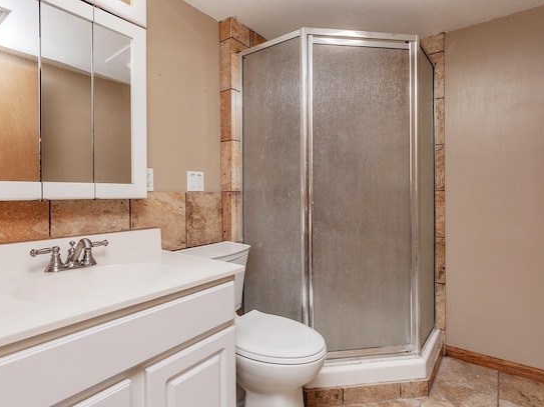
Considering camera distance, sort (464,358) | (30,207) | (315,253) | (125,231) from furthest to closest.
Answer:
(464,358) → (315,253) → (125,231) → (30,207)

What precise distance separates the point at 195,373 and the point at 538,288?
2048mm

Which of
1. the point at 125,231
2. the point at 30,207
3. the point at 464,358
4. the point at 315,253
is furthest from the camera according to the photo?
the point at 464,358

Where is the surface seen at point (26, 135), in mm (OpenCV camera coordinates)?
(-871, -241, 1068)

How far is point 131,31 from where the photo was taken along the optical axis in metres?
1.36

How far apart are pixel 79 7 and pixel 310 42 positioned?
1.09 meters

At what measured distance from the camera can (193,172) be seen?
1.78m

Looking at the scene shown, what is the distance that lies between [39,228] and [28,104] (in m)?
0.46

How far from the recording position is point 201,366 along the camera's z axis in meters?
1.00

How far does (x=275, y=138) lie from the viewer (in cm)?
181

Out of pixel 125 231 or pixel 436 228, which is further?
pixel 436 228

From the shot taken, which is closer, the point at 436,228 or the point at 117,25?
the point at 117,25

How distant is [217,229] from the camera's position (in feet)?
6.24

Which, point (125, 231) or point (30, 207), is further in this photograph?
point (125, 231)

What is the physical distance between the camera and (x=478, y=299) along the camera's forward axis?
2055 mm

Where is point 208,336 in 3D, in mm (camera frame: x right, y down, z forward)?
(-215, 452, 1035)

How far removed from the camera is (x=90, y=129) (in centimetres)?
125

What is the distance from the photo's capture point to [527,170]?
74.3 inches

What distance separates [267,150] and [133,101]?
0.78 metres

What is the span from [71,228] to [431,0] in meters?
2.22

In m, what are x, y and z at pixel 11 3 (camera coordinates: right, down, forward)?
(-0.90, -0.69, 1.04)

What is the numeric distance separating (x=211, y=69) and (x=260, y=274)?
1320mm

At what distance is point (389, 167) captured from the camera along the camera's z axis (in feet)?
5.72
